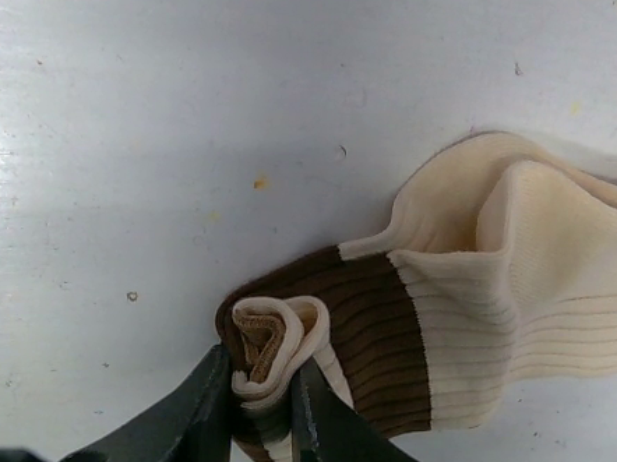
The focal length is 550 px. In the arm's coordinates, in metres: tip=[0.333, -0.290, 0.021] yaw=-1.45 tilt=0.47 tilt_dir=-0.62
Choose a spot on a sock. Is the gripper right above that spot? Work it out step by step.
Sock: at (517, 267)
Going straight down, the gripper lands at: (265, 360)
Offset right in the picture ~ 0.077 m
Offset up in the picture ~ 0.017 m
Picture right, in the arm's axes = (cos(yaw), sin(yaw)) = (cos(-1.45), sin(-1.45)) = (0.121, -0.993)
Picture up, in the arm's axes = (-sin(yaw), cos(yaw)) = (0.993, 0.121)
Move = offset right * picture right + offset up * picture up = 0.077 * (0.121, -0.993) + 0.017 * (0.993, 0.121) = (0.026, -0.074) m
New position = tip + move = (0.333, -0.290) + (0.026, -0.074) = (0.359, -0.364) m
Length of the move = sqrt(0.026**2 + (-0.074)**2) = 0.078 m
Lined up (within 0.02 m)? 0.078 >= 0.02, so no
